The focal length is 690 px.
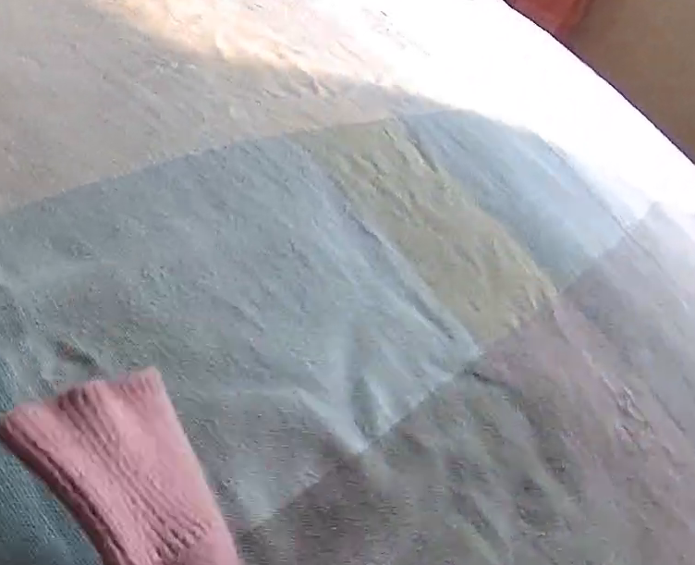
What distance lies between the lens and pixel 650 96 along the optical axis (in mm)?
2094

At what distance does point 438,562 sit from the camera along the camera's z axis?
0.246 m

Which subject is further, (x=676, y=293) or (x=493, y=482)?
(x=676, y=293)

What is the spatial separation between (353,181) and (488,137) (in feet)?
0.695

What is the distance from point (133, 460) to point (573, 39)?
2376mm

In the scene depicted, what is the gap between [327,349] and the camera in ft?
0.972

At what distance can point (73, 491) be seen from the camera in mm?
137

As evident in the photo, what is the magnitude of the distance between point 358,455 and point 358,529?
1.28 inches

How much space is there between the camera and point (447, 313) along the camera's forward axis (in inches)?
14.11

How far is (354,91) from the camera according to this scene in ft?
1.663

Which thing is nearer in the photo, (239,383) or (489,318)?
(239,383)

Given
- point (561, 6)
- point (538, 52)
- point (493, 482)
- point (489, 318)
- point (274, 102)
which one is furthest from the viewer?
point (561, 6)

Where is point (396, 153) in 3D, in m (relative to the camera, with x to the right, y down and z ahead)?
(0.035, -0.087, 0.460)

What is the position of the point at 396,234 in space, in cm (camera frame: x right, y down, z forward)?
(2.8, -2.7, 38.9)

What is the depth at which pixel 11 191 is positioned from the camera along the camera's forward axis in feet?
0.917

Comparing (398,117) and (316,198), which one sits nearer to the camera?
(316,198)

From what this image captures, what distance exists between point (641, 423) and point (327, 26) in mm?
418

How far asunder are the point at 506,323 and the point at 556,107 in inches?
18.79

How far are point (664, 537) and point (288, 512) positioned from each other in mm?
224

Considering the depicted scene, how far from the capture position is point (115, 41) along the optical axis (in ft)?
1.373

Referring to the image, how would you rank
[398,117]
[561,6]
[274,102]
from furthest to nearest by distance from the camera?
[561,6] → [398,117] → [274,102]

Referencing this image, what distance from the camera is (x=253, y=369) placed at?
269 mm

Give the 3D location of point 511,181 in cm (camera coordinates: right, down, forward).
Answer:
(12.9, -8.1, 52.5)
